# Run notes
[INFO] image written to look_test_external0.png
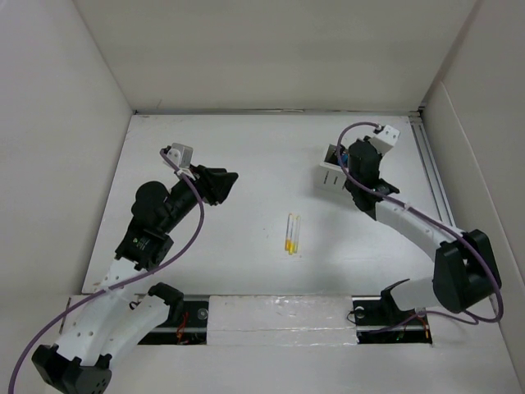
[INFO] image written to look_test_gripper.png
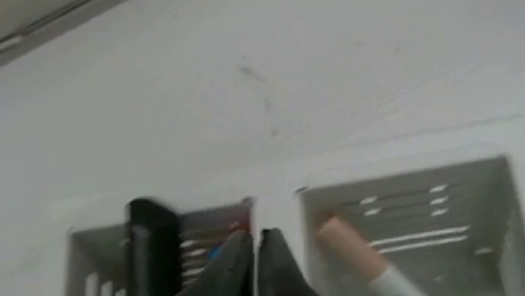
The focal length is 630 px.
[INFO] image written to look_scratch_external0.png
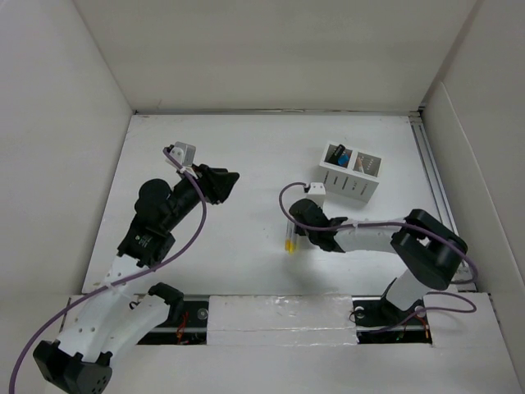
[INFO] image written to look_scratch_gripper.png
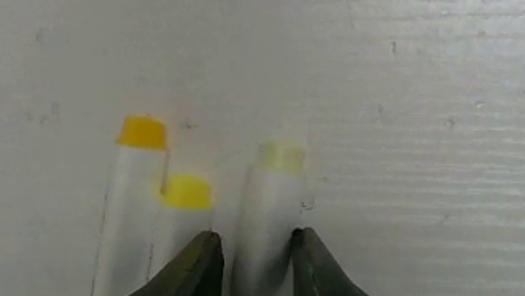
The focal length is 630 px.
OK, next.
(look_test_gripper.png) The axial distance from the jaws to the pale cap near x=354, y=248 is 5 centimeters.
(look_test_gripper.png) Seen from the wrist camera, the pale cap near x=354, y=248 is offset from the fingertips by 3 centimeters to the right.
